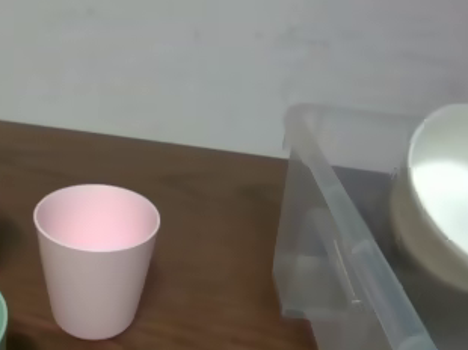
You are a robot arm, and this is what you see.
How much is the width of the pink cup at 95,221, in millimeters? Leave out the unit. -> 67
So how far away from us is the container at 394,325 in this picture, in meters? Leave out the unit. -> 0.168
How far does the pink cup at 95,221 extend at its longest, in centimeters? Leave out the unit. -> 10.1
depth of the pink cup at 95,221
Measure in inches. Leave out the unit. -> 13.5
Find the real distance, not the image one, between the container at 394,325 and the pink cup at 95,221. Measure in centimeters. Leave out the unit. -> 21.8
